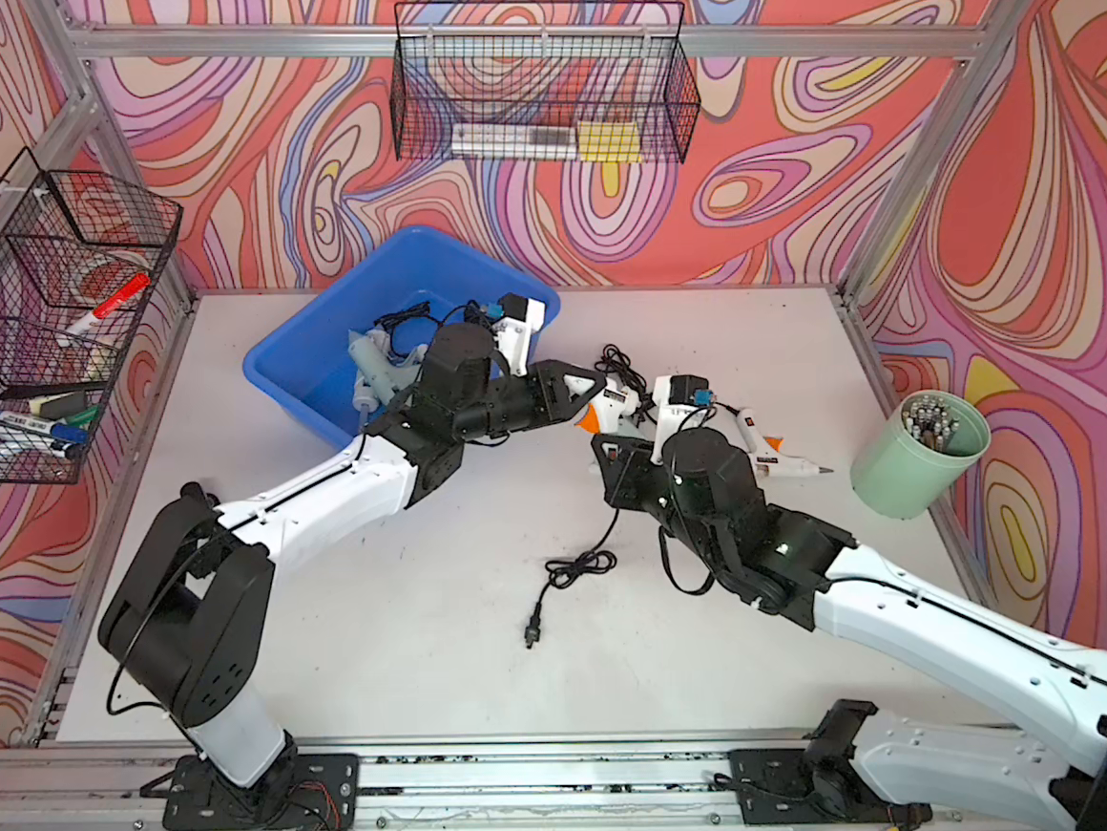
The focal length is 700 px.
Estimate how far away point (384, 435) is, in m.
0.63
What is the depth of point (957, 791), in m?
0.55
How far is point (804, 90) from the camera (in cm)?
99.4
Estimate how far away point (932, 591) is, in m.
0.51
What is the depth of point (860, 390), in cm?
110.9
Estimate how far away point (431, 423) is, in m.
0.66
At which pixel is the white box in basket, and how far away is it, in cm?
(531, 140), 84.8 cm
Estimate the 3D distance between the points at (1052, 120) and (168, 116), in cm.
114.2
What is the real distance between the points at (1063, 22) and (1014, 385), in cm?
43.2
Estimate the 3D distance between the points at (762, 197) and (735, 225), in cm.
6.2
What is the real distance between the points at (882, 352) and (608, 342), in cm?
48.3
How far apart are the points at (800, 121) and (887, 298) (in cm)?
35.8
